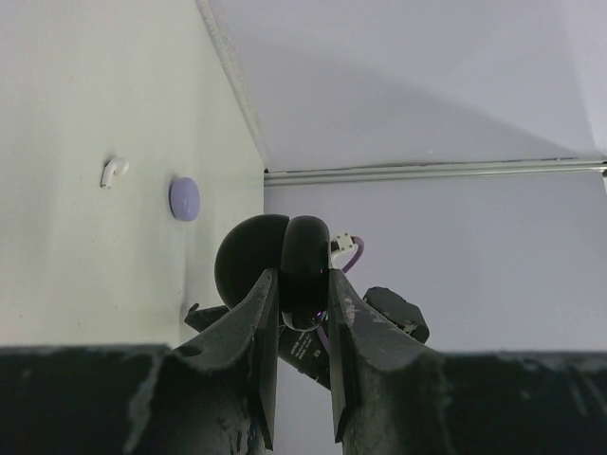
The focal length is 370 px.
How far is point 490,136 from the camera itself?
2.879 ft

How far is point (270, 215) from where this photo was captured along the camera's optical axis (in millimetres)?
164

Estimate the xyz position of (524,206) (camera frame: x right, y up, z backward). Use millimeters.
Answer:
(573, 55, -980)

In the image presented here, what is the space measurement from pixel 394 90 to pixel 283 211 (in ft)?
1.485

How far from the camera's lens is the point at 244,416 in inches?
2.71

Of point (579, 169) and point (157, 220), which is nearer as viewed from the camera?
point (157, 220)

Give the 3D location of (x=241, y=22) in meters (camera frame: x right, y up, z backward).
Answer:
(-0.101, 0.305, -0.546)

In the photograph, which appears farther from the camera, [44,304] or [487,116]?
[487,116]

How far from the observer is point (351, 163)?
99.6cm

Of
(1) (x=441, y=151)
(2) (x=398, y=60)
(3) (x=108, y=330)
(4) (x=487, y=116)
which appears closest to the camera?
(3) (x=108, y=330)

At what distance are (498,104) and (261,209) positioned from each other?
1.910 feet

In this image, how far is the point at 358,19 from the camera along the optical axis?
0.546 m

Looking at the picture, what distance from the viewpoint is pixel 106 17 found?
29.2 cm

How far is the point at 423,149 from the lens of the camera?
3.052ft

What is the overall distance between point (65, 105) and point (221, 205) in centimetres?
35.1

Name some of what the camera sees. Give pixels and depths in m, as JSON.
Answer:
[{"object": "white earbud", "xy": [114, 171], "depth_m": 0.284}, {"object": "round lilac disc", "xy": [184, 199], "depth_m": 0.395}, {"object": "black round charging case", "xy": [305, 257], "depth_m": 0.137}]

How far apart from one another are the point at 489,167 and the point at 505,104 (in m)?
0.262

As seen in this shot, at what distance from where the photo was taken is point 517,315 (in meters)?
0.912
